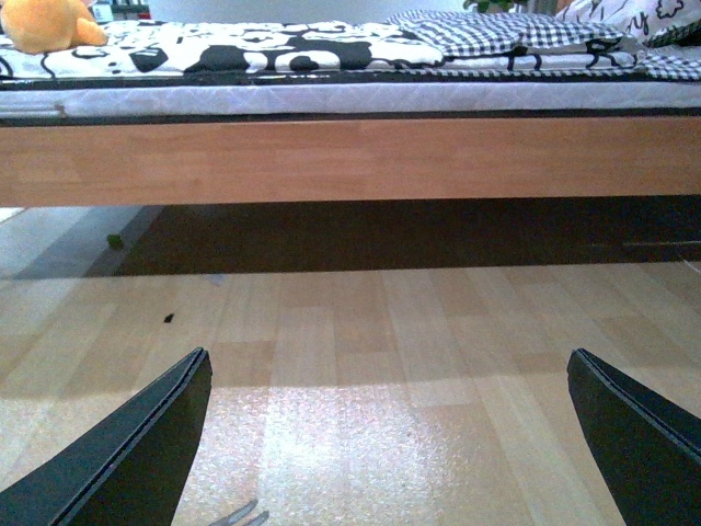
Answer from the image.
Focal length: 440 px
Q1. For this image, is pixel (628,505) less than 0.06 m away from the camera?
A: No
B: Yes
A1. A: No

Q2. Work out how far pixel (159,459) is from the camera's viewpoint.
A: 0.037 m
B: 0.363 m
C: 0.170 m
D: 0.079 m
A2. D: 0.079 m

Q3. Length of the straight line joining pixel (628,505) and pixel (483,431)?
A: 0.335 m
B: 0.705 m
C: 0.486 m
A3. B: 0.705 m

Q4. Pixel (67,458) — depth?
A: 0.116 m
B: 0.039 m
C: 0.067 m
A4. C: 0.067 m

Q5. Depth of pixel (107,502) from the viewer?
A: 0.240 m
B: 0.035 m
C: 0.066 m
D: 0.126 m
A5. C: 0.066 m

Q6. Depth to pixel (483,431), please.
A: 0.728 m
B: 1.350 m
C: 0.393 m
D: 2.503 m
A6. A: 0.728 m

